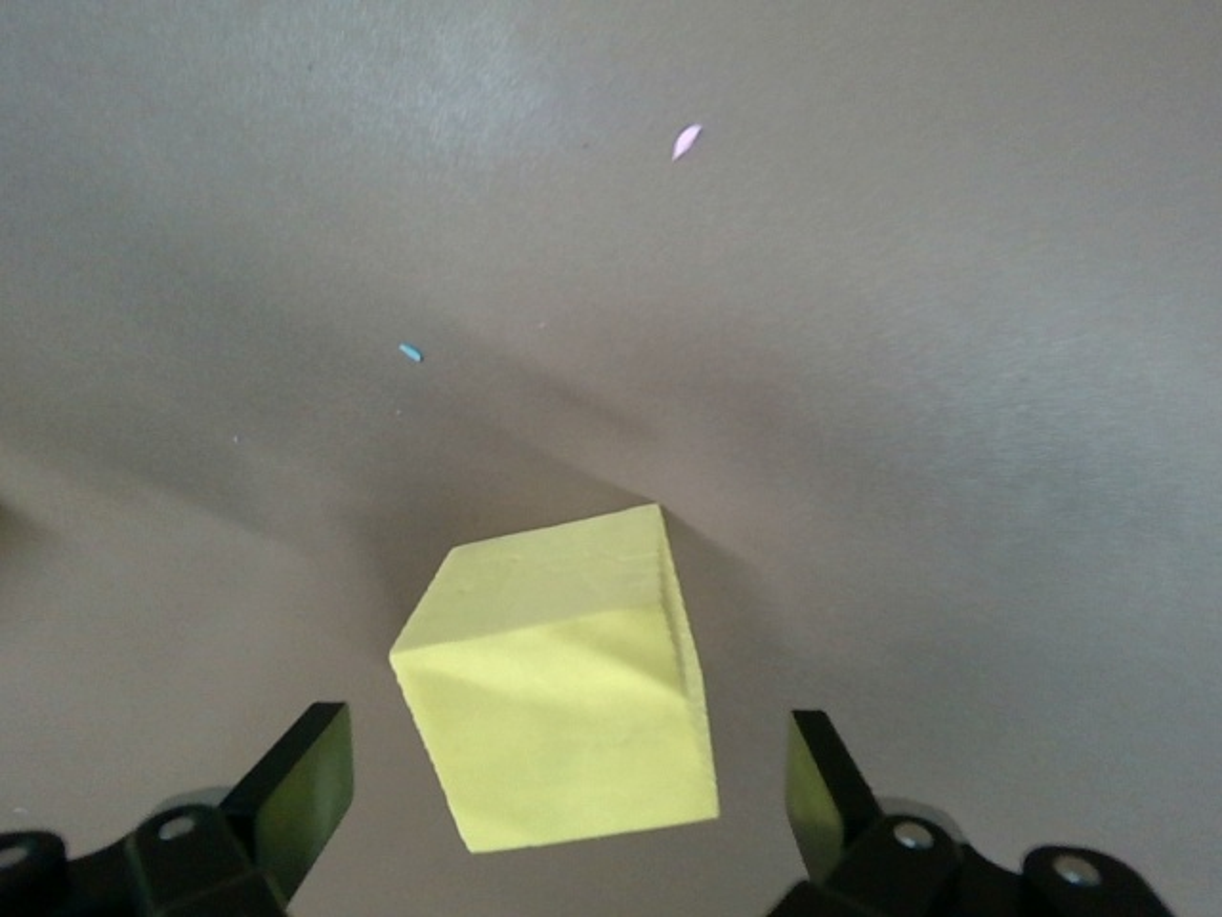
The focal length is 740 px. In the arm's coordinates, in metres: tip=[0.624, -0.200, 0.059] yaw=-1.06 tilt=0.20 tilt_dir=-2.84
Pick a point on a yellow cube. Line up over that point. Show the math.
Yellow cube: pixel (566, 700)
Spot straight below the gripper: (573, 727)
Error right in the image ~ -0.001 m
Error up in the image ~ 0.008 m
Image right, in the arm's axes = (cos(yaw), sin(yaw)) = (cos(-1.06), sin(-1.06)) = (0.489, -0.872)
Image up, in the arm's axes = (-sin(yaw), cos(yaw)) = (0.872, 0.489)
Move = error right * image right + error up * image up = -0.001 * (0.489, -0.872) + 0.008 * (0.872, 0.489) = (0.006, 0.005) m
Goal = tip + move = (0.624, -0.200) + (0.006, 0.005) = (0.630, -0.195) m
Length of the move = sqrt(0.006**2 + 0.005**2) = 0.008 m
Already lined up (within 0.02 m)? 0.008 < 0.02, so yes
